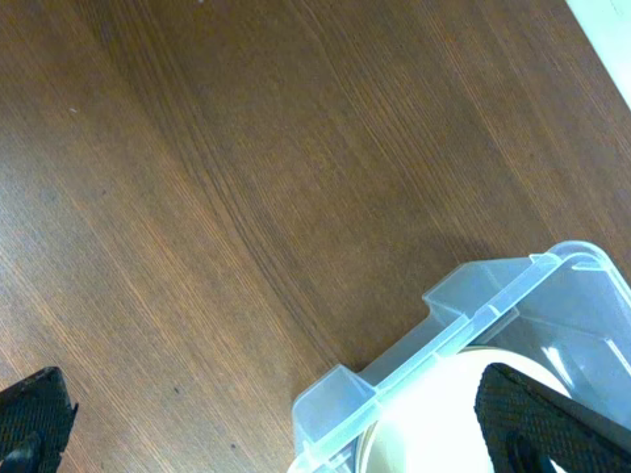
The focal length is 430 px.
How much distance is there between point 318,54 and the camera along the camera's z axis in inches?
16.26

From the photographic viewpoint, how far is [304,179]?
409 mm

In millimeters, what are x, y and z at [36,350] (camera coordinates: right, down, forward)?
(-252, 103, 362)

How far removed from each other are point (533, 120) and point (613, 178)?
107mm

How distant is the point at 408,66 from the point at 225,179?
0.21 meters

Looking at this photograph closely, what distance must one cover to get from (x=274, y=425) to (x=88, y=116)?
1.102ft

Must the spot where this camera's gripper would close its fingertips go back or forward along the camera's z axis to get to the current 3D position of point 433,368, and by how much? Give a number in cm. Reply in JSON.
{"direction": "forward", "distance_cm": 19.4}

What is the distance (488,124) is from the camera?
445 mm

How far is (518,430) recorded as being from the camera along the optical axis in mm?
85

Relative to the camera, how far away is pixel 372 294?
42.1 centimetres

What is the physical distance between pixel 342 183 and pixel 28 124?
0.963 feet

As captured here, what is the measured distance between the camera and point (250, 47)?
0.40 m

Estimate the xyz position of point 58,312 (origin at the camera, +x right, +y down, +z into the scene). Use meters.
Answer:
(-0.233, 0.069, 0.366)

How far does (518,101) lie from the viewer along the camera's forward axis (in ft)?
1.48

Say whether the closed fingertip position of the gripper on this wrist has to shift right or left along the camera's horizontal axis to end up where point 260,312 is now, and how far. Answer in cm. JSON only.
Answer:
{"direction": "left", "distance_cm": 4.3}

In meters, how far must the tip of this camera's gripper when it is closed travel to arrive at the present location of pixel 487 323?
0.24

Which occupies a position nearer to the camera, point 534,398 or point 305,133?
point 534,398

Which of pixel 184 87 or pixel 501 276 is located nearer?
pixel 501 276

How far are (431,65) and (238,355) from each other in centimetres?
34.1

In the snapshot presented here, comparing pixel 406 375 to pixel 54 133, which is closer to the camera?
pixel 406 375

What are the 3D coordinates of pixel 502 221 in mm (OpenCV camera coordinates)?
(188, -15, 447)

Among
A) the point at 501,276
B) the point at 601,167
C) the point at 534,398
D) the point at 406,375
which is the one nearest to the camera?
the point at 534,398

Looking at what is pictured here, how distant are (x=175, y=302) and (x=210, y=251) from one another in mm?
58

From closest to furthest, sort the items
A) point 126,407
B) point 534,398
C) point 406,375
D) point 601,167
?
point 534,398
point 406,375
point 126,407
point 601,167

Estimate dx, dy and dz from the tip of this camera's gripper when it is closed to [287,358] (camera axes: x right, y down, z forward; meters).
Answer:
(-0.018, 0.082, 0.311)

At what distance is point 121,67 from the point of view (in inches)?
14.87

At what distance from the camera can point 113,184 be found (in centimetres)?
37.6
